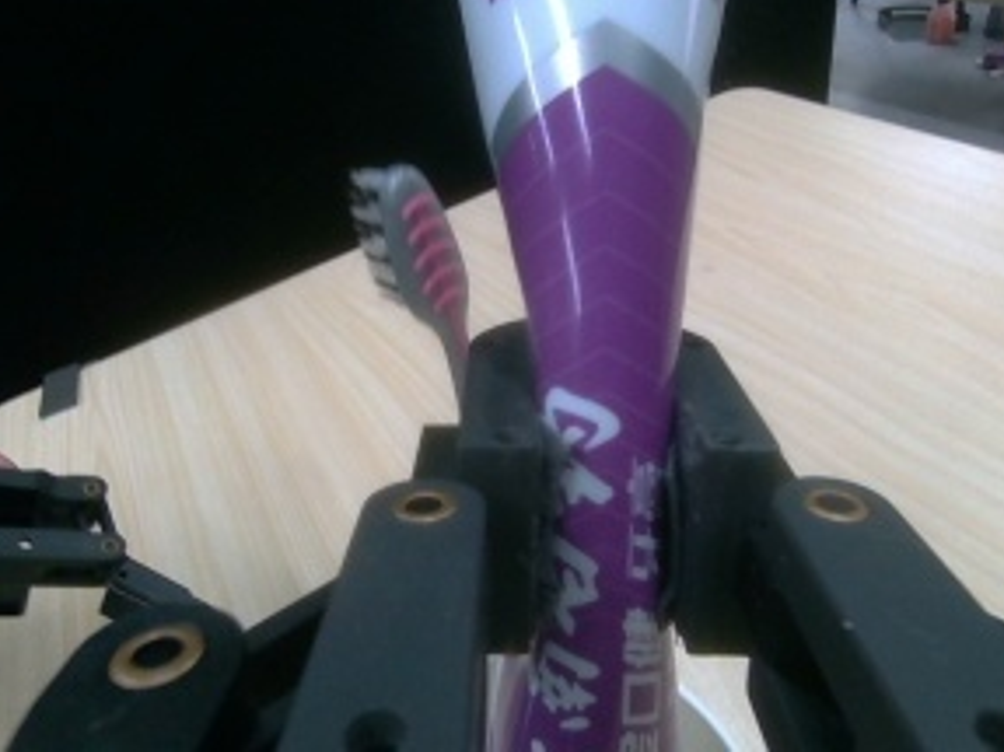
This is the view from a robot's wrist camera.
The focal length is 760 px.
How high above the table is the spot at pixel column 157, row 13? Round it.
It's 13 cm up.
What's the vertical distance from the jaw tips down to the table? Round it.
I'd estimate 17 cm.
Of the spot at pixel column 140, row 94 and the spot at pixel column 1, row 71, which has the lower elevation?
It's the spot at pixel column 140, row 94.
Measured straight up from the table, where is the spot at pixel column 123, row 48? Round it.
It's 12 cm up.
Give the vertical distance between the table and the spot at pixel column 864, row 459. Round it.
Its height is 0 cm.
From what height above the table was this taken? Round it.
It's 24 cm up.
